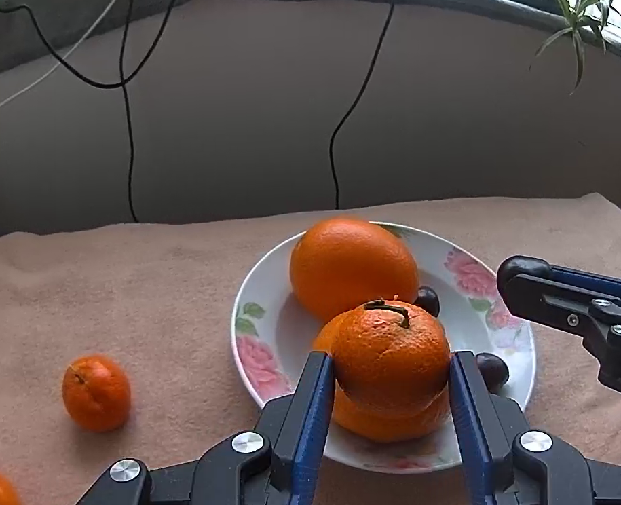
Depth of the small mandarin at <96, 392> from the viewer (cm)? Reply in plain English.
In camera coordinates, the small mandarin at <96, 392> has a depth of 18.8 centimeters.

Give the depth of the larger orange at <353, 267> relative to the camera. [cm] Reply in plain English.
The larger orange at <353, 267> sits 22.1 centimeters from the camera.

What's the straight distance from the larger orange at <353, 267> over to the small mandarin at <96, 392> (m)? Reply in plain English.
From the larger orange at <353, 267> to the small mandarin at <96, 392> it is 0.153 meters.

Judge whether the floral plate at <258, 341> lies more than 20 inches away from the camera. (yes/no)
No.

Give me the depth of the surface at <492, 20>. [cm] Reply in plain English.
Measured from the camera, the surface at <492, 20> is 39.8 centimeters away.

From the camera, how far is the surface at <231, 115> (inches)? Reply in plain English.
The z-distance from the camera to the surface at <231, 115> is 16.4 inches.

